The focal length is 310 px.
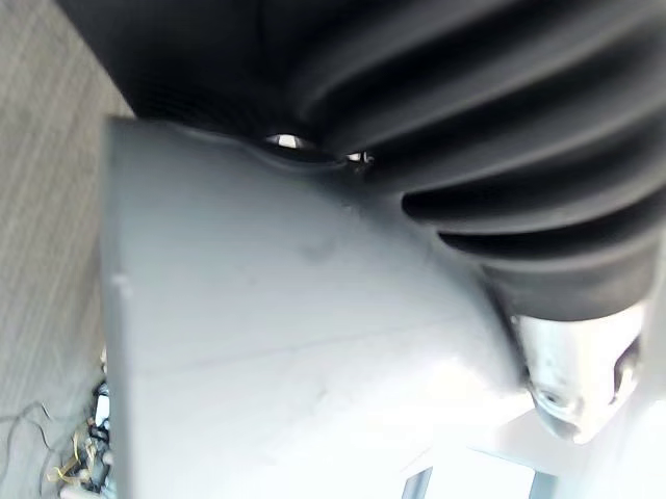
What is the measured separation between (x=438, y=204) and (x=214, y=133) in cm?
4.7

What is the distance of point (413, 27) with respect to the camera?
0.05 metres

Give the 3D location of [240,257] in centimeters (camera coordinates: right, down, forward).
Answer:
(-1.8, 0.0, 5.7)

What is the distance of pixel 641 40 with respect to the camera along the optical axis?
0.140 ft

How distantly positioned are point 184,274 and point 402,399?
53 millimetres

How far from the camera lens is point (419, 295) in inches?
2.92

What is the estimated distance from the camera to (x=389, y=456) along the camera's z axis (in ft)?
0.23

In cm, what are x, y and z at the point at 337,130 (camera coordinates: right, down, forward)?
(-0.1, -2.5, 6.1)

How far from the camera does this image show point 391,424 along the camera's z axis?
69 mm

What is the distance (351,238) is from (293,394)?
3.3cm

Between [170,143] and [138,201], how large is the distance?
0.01 metres

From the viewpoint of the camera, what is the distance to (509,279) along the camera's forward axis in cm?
7.3

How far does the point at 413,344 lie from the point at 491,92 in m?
0.05

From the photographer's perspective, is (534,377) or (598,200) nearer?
(598,200)

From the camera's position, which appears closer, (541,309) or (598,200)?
(598,200)

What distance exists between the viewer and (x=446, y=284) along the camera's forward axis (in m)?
0.08

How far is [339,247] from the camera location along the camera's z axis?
6.5 centimetres

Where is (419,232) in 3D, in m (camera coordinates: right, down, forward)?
(0.019, -0.006, 0.076)

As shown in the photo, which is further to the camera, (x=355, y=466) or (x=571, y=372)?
(x=571, y=372)

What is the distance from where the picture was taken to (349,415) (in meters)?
0.06
